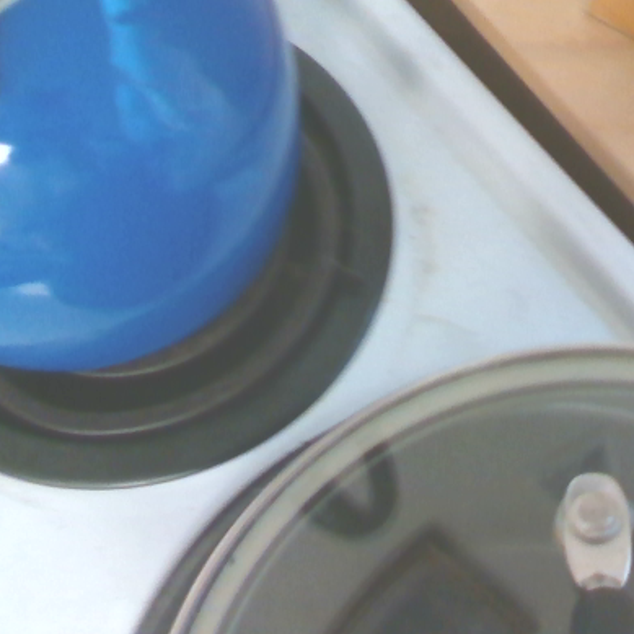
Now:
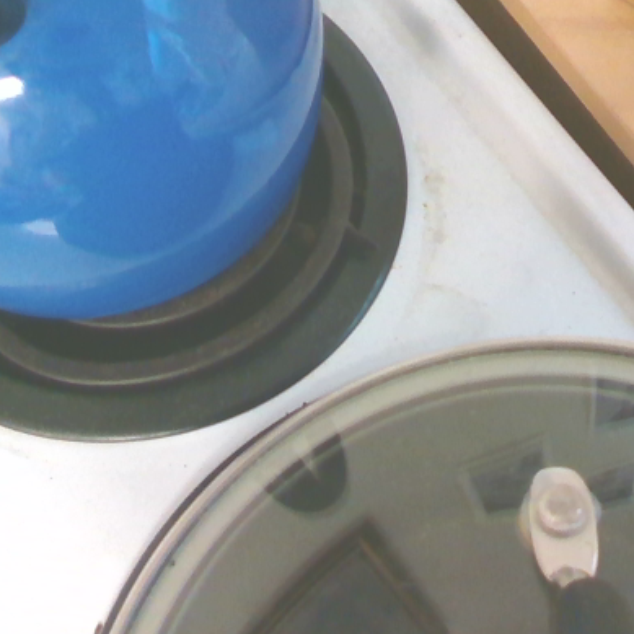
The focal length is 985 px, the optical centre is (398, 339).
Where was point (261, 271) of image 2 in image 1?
[254, 313]
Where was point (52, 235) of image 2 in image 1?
[45, 295]
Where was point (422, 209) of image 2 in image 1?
[412, 241]
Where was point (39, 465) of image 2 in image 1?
[49, 515]
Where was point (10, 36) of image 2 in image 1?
out of view
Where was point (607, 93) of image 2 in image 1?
[587, 116]
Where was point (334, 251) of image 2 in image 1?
[325, 289]
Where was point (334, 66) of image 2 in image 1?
[319, 106]
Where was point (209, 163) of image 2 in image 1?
[191, 215]
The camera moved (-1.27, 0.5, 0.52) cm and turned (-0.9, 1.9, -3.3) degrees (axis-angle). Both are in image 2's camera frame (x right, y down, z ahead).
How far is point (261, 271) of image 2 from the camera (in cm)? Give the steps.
In image 1: (254, 313)
Lens distortion: small
With the camera's turn undone = (254, 313) rotated by (0.9, -1.9, 3.3) degrees = (223, 288)
Shift in x = 223 - 261 = -38 px
Pixels from centre = 223 - 398 = -175 px
Depth = (focal length * move right - pixels from centre * move ahead) / shift = (985 * (-1.27) - (-175) * 0.52) / (-38) = (-1250.95 - (-91)) / (-38) = -1159.95 / (-38) = 30.5 cm
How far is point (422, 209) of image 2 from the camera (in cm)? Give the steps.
In image 1: (412, 241)
Lens distortion: small
With the camera's turn undone = (412, 241) rotated by (0.9, -1.9, 3.3) degrees = (385, 225)
Shift in x = 385 - 422 = -37 px
Pixels from centre = 385 - 398 = -13 px
Depth = (focal length * move right - pixels from centre * move ahead) / shift = (985 * (-1.27) - (-13) * 0.52) / (-37) = (-1250.95 - (-6.76)) / (-37) = -1244.19 / (-37) = 33.6 cm
